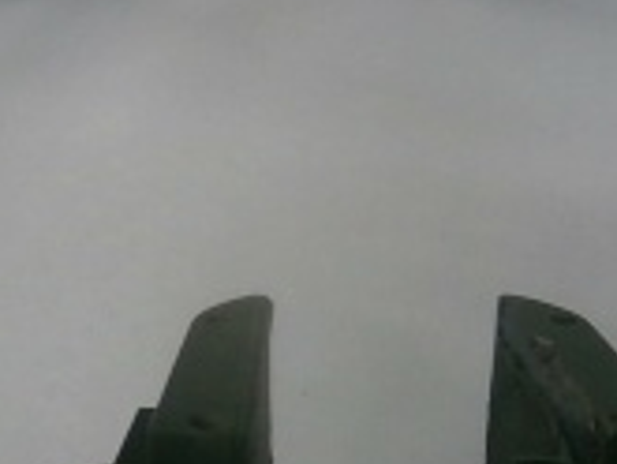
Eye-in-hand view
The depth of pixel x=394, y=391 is 15 cm.
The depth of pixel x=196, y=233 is 19 cm.
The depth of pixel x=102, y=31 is 26 cm.
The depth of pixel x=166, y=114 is 22 cm.
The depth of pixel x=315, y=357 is 16 cm.
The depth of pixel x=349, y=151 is 19 cm.
